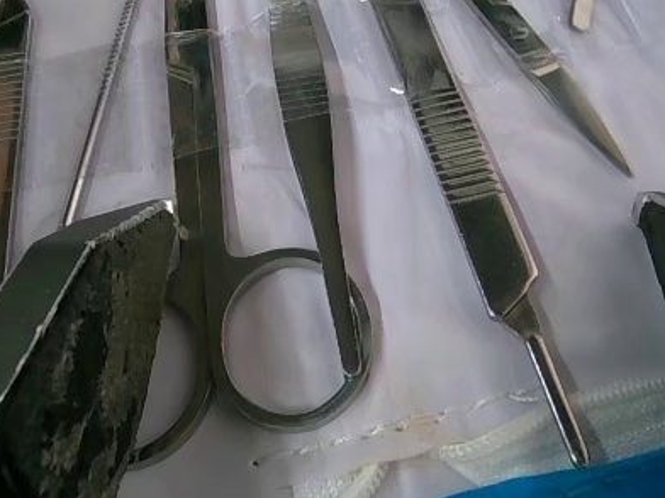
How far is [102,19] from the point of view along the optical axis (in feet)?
0.447

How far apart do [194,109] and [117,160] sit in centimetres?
1.6

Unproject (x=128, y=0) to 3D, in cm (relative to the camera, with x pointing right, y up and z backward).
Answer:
(-4.4, 5.3, -13.8)

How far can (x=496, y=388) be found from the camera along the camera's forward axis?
92mm

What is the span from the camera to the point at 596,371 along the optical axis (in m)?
0.092

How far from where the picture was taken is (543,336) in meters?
0.095

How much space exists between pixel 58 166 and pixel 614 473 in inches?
3.92

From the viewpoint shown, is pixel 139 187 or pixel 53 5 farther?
pixel 53 5

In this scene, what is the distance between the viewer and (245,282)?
103 mm

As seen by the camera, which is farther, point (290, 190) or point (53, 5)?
point (53, 5)

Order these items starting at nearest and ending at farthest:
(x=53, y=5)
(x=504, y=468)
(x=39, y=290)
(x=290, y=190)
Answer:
(x=39, y=290) → (x=504, y=468) → (x=290, y=190) → (x=53, y=5)

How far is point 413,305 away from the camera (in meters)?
0.099

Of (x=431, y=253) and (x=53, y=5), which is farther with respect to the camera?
(x=53, y=5)

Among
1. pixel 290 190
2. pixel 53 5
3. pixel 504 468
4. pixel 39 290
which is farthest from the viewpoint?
pixel 53 5

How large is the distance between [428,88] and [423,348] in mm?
48

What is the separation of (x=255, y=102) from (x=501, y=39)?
0.048 metres

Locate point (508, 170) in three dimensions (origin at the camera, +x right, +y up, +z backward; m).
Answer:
(0.029, 0.013, -0.109)

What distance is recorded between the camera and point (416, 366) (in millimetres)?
95

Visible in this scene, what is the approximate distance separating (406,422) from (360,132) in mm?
49

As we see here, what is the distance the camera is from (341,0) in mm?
133

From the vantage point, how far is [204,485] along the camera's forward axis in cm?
9.0

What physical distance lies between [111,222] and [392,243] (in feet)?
0.137

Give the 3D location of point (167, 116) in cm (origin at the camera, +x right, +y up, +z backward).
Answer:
(-3.0, 2.4, -12.1)
